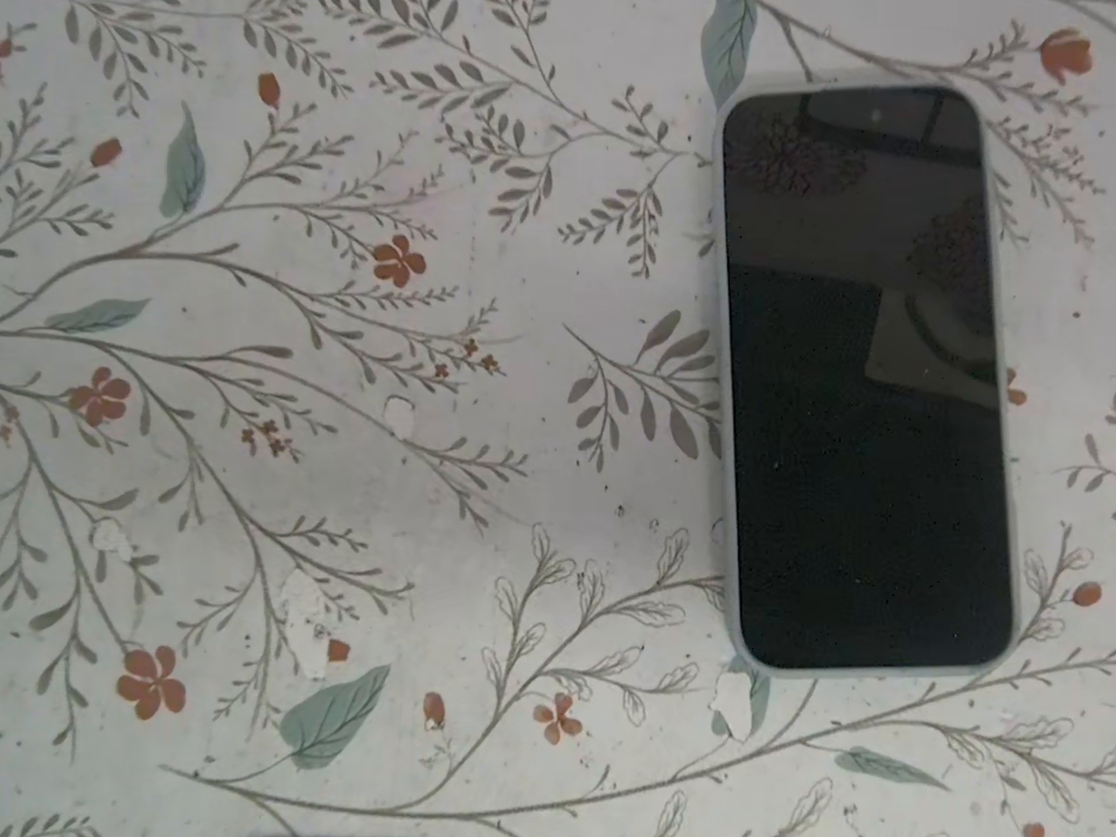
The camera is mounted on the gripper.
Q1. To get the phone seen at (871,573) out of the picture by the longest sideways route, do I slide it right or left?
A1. Left

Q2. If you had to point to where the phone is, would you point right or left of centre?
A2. Right

